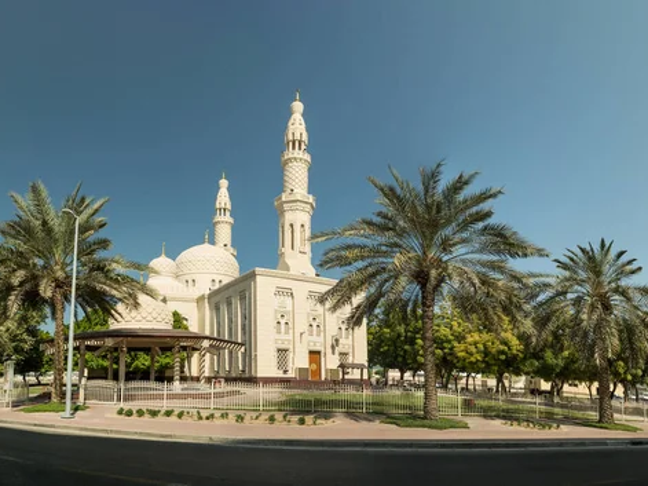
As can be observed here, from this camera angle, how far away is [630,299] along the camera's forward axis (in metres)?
22.9

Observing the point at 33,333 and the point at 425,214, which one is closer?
the point at 425,214

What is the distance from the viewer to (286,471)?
10.0 m

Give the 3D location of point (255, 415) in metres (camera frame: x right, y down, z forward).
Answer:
(-2.64, 6.58, 21.15)

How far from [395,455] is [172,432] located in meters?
6.42

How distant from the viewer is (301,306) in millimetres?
48057

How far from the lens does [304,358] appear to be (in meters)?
47.1

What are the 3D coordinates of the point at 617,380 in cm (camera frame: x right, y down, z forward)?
(2113, 994, 4065)

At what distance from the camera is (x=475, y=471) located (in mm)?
10594

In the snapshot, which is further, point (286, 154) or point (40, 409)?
point (286, 154)

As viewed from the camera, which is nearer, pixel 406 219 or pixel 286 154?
pixel 406 219

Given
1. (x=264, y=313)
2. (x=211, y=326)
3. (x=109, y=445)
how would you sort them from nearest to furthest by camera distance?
(x=109, y=445) → (x=264, y=313) → (x=211, y=326)

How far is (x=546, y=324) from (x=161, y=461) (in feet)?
57.6

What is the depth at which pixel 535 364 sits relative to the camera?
44437 mm

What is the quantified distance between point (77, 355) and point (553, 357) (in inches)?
1366

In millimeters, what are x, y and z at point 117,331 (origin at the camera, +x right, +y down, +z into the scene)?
(-11664, 4982, 31020)

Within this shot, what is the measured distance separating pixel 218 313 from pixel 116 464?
46.2 metres

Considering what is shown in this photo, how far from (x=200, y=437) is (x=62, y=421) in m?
6.33

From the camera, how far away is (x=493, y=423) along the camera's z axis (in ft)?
68.9

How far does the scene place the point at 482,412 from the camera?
969 inches

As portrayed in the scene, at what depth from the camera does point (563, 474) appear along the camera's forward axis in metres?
10.6

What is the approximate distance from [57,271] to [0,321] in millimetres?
3423

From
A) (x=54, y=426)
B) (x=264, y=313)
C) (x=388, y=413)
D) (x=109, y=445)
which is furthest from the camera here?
(x=264, y=313)
